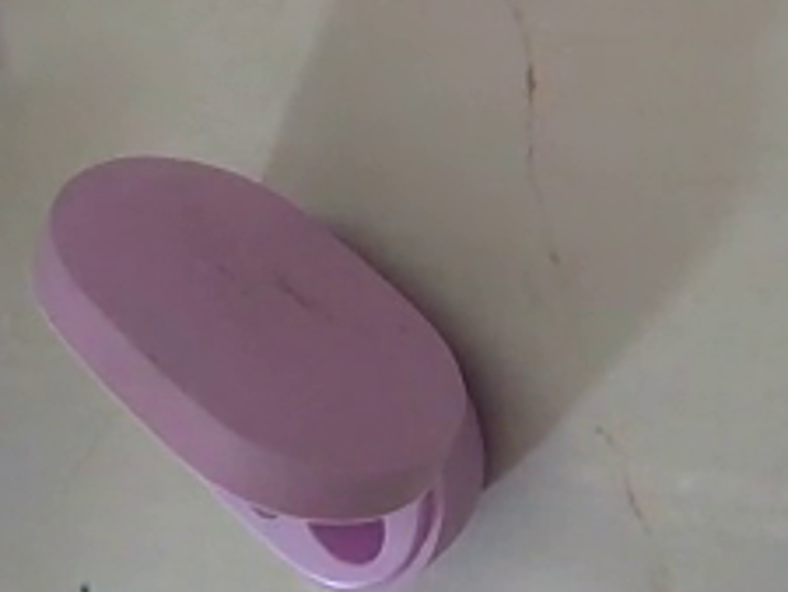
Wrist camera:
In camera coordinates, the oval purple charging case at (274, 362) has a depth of 0.158 metres.
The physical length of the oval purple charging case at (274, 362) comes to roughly 0.068 metres.
